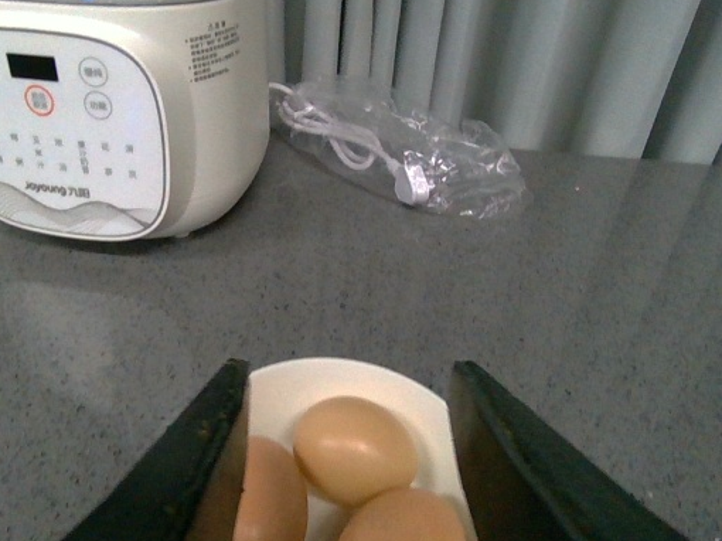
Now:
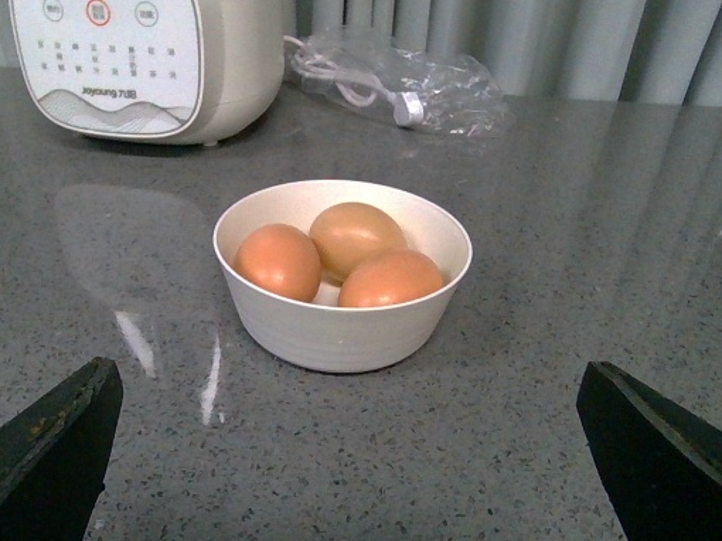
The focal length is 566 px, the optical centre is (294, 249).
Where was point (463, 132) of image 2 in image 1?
[474, 214]
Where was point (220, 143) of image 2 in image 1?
[192, 234]
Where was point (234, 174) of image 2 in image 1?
[208, 285]
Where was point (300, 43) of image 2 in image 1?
[289, 90]
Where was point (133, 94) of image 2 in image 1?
[86, 192]
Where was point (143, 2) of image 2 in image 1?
[93, 91]
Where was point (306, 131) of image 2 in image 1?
[294, 209]
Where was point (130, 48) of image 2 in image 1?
[81, 143]
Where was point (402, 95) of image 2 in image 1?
[405, 168]
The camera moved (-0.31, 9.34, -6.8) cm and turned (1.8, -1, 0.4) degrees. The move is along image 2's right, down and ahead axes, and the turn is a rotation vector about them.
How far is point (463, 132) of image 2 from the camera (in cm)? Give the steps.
Same point in image 1: (474, 214)
Lens distortion: small
Corrected for the turn = (474, 214) rotated by (-1.8, 1, -0.4) degrees = (484, 230)
Disparity in y = 230 - 132 = 98 px
Pixels from centre = 230 - 249 = -19 px
Depth = (focal length * move down - pixels from centre * move ahead) / disparity = (566 * 9.34 - (-19) * (-6.8)) / 98 = (5286.44 - 129.2) / 98 = 5157.24 / 98 = 52.6 cm
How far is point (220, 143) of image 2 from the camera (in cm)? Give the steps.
Same point in image 1: (192, 234)
Lens distortion: small
Corrected for the turn = (192, 234) rotated by (-1.8, 1, -0.4) degrees = (202, 252)
Disparity in y = 252 - 143 = 109 px
Pixels from centre = 252 - 249 = 3 px
Depth = (focal length * move down - pixels from centre * move ahead) / disparity = (566 * 9.34 - 3 * (-6.8)) / 109 = (5286.44 - (-20.4)) / 109 = 5306.84 / 109 = 48.7 cm
